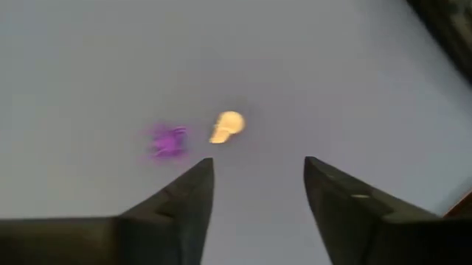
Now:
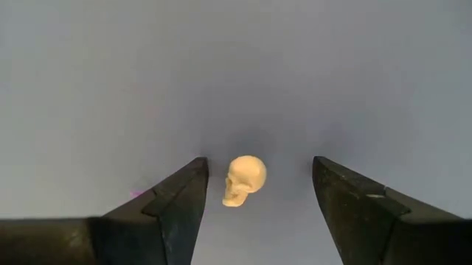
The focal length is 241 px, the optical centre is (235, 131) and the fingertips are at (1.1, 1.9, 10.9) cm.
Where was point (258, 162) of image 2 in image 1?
[239, 116]
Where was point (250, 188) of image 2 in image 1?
[232, 130]
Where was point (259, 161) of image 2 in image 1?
[240, 115]
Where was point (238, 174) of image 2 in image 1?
[223, 121]
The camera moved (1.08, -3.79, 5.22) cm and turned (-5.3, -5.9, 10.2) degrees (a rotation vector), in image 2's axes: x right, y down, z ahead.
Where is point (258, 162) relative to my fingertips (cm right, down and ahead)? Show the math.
Same point in image 1: (239, 116)
Lens distortion: small
Corrected for the turn = (239, 116) rotated by (5.3, 5.9, -10.2) degrees = (259, 91)
Parallax in y = 91 - 162 = -71 px
Pixels from centre = 91 - 131 = -40 px
Depth = (focal length · move down - pixels from centre · move ahead) / parallax = (241 · (-3.79) - (-40) · 5.22) / (-71) = (-913.39 - (-208.8)) / (-71) = -704.59 / (-71) = 9.9 cm
Right of the camera = (x - centre x) · depth / focal length = (258 - 235) · 9.9 / 241 = 0.9 cm
Down from the camera = (y - centre y) · depth / focal length = (162 - 131) · 9.9 / 241 = 1.3 cm
From the fingertips = (right, down, depth) - fingertips = (0.9, 1.3, 9.9) - (1.1, 1.9, 10.9) = (-0.2, -0.6, -1.0) cm
Between the fingers? yes
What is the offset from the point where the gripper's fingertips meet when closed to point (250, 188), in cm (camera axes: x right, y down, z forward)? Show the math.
Same point in image 1: (232, 130)
Lens distortion: small
Corrected for the turn = (232, 130) rotated by (5.3, 5.9, -10.2) degrees = (255, 106)
Parallax in y = 106 - 188 = -82 px
Pixels from centre = 106 - 131 = -25 px
Depth = (focal length · move down - pixels from centre · move ahead) / parallax = (241 · (-3.79) - (-25) · 5.22) / (-82) = (-913.39 - (-130.5)) / (-82) = -782.89 / (-82) = 9.5 cm
Right of the camera = (x - centre x) · depth / focal length = (250 - 235) · 9.5 / 241 = 0.6 cm
Down from the camera = (y - centre y) · depth / focal length = (188 - 131) · 9.5 / 241 = 2.2 cm
From the fingertips = (right, down, depth) - fingertips = (0.6, 2.2, 9.5) - (1.1, 1.9, 10.9) = (-0.5, 0.3, -1.4) cm
Between the fingers? yes
